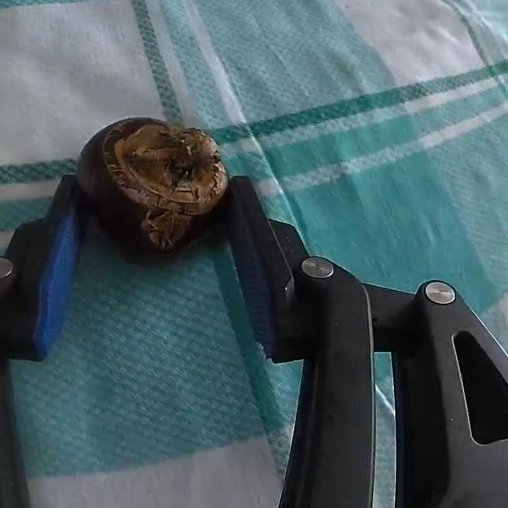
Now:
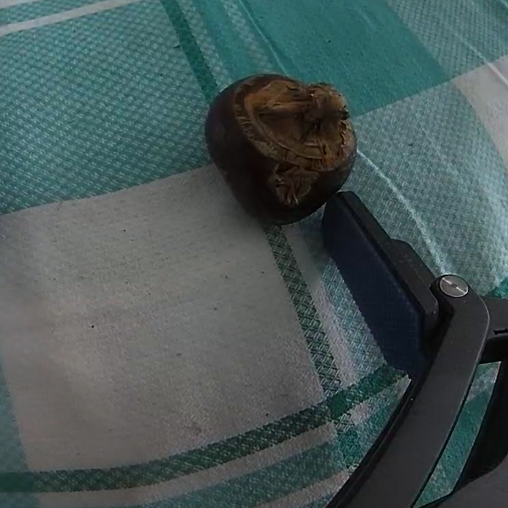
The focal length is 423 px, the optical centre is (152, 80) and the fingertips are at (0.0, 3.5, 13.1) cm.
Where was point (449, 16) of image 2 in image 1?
out of view
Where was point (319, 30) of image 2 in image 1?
[379, 258]
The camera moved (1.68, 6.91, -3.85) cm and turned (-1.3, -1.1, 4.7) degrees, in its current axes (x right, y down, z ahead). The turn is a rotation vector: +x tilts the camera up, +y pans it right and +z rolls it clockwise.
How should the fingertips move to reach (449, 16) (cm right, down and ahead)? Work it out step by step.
Same point in image 1: out of view, so can't triangulate
Depth ≈ 16.0 cm
Right of the camera ≈ 13.8 cm
Down from the camera ≈ -2.9 cm
From the fingertips = (right, down, depth) - fingertips = (13.8, -2.9, 16.0) - (0.0, 3.5, 13.1) = (13.8, -6.4, 2.9) cm
Between the fingers? no
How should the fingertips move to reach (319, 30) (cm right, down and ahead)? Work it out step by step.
Same point in image 1: (379, 258)
Lens distortion: too large to triangulate
Depth ≈ 15.3 cm
Right of the camera ≈ 6.4 cm
Down from the camera ≈ -1.9 cm
From the fingertips = (right, down, depth) - fingertips = (6.4, -1.9, 15.3) - (0.0, 3.5, 13.1) = (6.4, -5.4, 2.2) cm
Between the fingers? no
